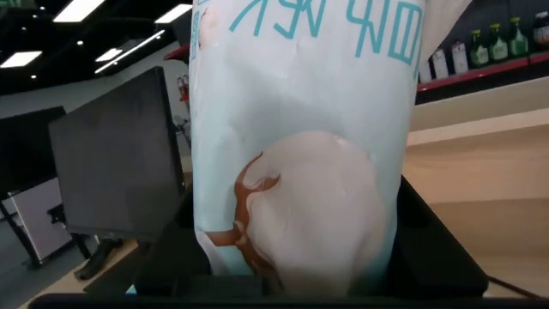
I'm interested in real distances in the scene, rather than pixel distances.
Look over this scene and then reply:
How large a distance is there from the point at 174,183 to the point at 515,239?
1.658 ft

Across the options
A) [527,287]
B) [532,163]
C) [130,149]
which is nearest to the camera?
[527,287]

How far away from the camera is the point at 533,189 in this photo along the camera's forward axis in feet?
1.378

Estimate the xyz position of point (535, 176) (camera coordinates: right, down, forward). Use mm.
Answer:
(386, 32, 413)

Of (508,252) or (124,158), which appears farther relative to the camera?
(124,158)

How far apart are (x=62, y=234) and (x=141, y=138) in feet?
2.838

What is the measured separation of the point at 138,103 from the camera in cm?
48.4

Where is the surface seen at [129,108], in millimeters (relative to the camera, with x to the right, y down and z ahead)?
(-263, -84, 506)

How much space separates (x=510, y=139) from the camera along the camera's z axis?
1.340ft

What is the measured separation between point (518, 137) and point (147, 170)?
586mm

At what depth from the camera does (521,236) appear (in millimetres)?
391

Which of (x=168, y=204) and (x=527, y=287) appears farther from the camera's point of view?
(x=168, y=204)

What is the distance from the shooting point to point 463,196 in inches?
18.41

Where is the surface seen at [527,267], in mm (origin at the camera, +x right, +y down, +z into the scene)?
(313, 139, 346)

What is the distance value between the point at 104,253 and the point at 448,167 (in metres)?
0.824

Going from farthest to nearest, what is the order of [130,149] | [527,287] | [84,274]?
[84,274]
[130,149]
[527,287]

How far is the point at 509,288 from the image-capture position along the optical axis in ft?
1.080

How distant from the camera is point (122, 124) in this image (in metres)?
0.532

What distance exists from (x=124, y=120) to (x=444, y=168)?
57.5 cm

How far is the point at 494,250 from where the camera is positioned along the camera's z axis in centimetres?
38.4

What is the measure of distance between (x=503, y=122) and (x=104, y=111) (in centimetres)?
66.9

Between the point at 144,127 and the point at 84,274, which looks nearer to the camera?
the point at 144,127

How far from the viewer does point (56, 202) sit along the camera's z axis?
40.20 inches
